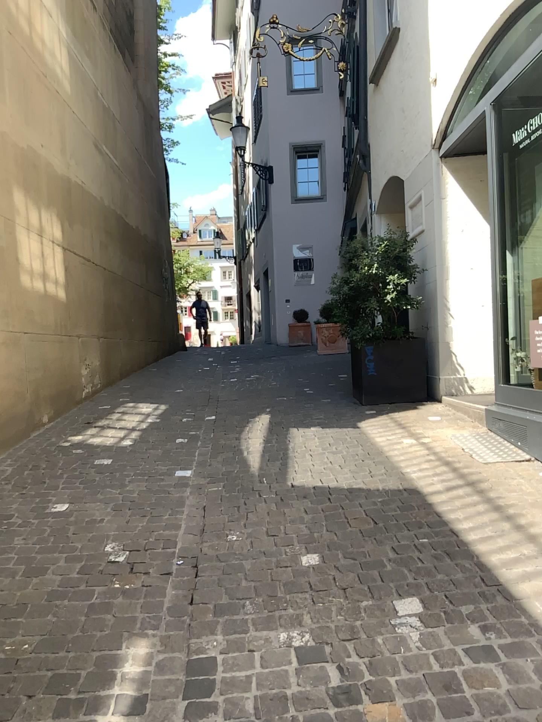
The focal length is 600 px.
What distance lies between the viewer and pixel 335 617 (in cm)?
220

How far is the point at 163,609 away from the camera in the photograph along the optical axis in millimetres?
2320

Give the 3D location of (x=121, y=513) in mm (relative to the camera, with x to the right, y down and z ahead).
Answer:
(-809, 830, 3242)

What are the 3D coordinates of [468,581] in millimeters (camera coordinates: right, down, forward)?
(767, 868, 2359)

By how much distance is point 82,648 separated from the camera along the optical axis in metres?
2.08

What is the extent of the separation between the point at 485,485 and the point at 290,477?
44.7 inches

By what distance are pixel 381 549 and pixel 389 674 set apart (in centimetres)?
82

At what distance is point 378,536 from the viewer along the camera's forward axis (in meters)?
2.82

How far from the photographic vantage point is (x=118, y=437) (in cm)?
487

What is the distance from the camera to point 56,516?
320 centimetres

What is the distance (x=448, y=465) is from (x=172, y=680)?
2.33 m

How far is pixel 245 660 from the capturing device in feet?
6.52

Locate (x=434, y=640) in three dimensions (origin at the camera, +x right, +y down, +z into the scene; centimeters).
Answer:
(54, 94, 202)

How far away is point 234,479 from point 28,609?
64.1 inches

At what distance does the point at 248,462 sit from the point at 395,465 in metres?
0.98

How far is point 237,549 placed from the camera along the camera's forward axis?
9.17ft

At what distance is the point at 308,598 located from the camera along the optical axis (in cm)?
234
